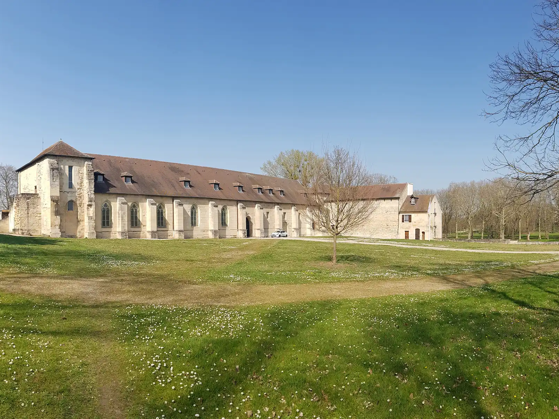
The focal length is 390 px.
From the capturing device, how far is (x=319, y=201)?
2605 cm

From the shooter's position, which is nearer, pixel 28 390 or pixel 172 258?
pixel 28 390

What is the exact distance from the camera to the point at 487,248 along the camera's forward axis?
150 ft

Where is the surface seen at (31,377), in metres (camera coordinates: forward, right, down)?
(7.48, -4.64, 3.17)

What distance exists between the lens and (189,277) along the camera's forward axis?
19.9m

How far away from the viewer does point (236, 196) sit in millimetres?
59230

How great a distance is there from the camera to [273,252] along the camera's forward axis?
34320 mm

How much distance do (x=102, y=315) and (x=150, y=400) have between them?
515 centimetres

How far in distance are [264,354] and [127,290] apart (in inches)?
339

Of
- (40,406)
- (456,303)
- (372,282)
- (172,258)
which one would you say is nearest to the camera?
(40,406)

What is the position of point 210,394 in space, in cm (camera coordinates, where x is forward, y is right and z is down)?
(751, -131, 355)

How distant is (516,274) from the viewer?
68.6 ft

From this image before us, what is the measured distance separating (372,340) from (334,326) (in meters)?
1.27

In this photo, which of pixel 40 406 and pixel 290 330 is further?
pixel 290 330

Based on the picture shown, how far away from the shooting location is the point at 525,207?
52.3 m

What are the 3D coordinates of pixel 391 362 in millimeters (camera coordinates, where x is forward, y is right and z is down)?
(8722, 2536, 3456)

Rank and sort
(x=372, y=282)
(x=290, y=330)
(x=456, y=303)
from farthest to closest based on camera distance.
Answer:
(x=372, y=282) > (x=456, y=303) > (x=290, y=330)

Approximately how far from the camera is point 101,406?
6.89 meters

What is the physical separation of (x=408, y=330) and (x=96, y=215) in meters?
43.7

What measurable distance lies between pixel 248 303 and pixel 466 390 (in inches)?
307

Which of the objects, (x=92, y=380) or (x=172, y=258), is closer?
(x=92, y=380)

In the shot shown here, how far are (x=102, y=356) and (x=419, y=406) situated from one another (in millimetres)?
6592

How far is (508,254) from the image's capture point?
36784mm
